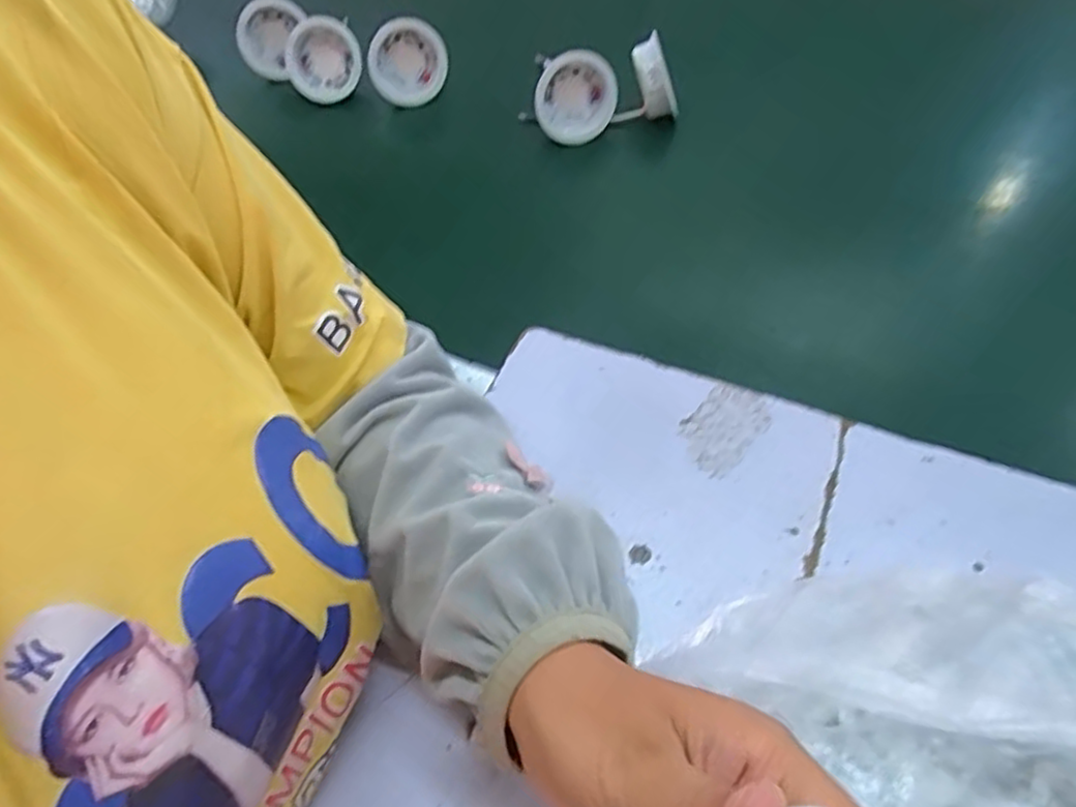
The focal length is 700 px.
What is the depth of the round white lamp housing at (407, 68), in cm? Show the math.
Edge pixels: (407, 16), (407, 109)
Actual size ≈ 9.0 cm
Size in pixels = 109 - 16 = 93 px
Depth = focal length · actual size / size in pixels = 700 · 9.0 / 93 = 67.7 cm
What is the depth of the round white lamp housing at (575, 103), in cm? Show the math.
Edge pixels: (575, 49), (575, 146)
Actual size ≈ 8.8 cm
Size in pixels = 146 - 49 = 97 px
Depth = focal length · actual size / size in pixels = 700 · 8.8 / 97 = 63.5 cm
